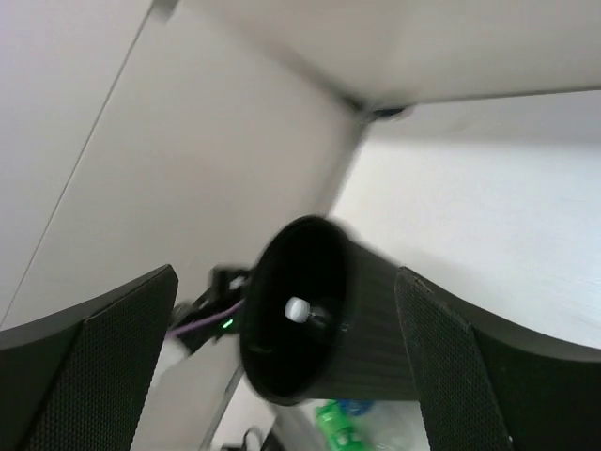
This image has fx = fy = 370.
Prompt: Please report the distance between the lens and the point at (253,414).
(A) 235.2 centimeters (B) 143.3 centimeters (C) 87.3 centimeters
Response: C

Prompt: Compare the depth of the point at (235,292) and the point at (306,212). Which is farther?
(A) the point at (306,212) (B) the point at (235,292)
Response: A

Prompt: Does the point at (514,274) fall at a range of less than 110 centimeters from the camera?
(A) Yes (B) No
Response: A

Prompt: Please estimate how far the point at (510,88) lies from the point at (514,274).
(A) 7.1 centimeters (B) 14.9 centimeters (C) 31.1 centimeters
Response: C

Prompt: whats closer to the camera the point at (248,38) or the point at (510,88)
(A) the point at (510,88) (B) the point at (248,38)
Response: A

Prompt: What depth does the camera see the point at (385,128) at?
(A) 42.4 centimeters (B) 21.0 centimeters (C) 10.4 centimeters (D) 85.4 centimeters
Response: D

